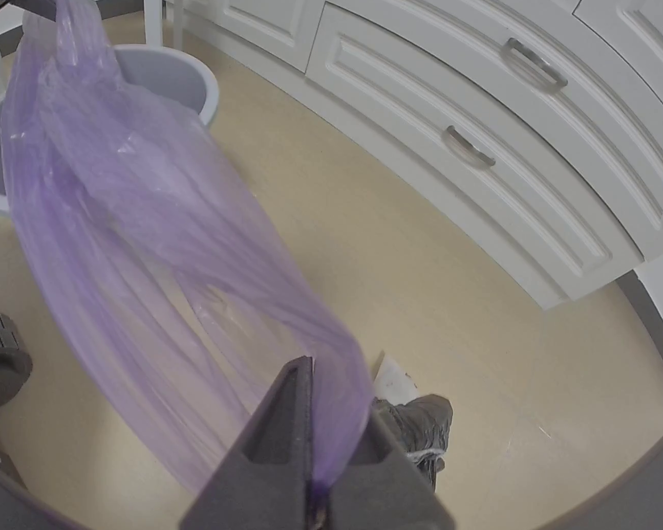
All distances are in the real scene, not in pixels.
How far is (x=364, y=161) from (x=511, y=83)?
0.337 meters

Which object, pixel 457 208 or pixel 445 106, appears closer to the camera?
pixel 445 106

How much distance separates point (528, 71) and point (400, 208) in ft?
1.118

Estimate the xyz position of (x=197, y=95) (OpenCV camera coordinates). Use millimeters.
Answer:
(-125, -156, 197)

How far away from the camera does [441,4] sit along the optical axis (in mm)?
283

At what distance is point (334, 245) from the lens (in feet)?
1.447

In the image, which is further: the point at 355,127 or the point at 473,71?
the point at 355,127

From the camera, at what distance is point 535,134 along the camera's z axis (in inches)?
13.43

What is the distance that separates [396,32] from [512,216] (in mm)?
406

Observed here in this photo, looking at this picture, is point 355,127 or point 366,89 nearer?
point 366,89

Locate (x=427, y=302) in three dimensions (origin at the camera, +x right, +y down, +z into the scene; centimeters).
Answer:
(16.6, 6.7, 45.3)

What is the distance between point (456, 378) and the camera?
0.406 metres

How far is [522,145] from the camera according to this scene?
1.203 feet

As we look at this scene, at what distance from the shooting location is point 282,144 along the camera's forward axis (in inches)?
20.16

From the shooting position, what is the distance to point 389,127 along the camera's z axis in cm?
50.0

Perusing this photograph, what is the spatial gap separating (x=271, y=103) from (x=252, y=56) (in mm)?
188

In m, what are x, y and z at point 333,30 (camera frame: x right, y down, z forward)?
(0.013, -0.472, 0.413)

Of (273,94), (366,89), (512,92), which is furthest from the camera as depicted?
(273,94)

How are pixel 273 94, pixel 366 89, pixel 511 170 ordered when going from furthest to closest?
1. pixel 273 94
2. pixel 366 89
3. pixel 511 170

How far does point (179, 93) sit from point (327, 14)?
0.406 m

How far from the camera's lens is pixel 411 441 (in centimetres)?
20.0

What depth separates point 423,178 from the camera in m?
0.540

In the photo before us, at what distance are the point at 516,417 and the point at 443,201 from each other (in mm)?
451
